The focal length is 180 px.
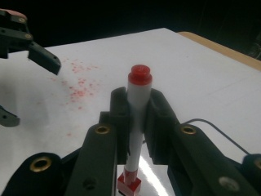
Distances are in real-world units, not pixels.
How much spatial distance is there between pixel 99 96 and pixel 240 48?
1.582 m

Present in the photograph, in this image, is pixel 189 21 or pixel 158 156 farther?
pixel 189 21

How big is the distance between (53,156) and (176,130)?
4.7 centimetres

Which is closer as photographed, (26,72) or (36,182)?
(36,182)

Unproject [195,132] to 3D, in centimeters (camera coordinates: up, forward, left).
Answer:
(-1.4, 7.1, -2.6)

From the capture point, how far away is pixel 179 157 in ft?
0.217

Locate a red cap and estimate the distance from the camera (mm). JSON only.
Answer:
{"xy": [140, 75], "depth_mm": 80}

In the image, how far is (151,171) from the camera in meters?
0.168

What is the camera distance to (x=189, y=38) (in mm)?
463

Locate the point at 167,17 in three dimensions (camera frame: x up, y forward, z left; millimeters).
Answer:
(477, 1061, -218)

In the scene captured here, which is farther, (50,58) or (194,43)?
(194,43)

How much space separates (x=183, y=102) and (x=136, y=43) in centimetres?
21.7

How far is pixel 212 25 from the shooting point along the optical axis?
4.129 feet

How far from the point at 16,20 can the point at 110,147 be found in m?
0.199

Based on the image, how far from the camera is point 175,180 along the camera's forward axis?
72 millimetres

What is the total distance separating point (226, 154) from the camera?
0.623 ft

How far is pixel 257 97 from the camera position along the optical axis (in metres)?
0.282

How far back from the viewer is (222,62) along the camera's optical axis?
1.210 feet
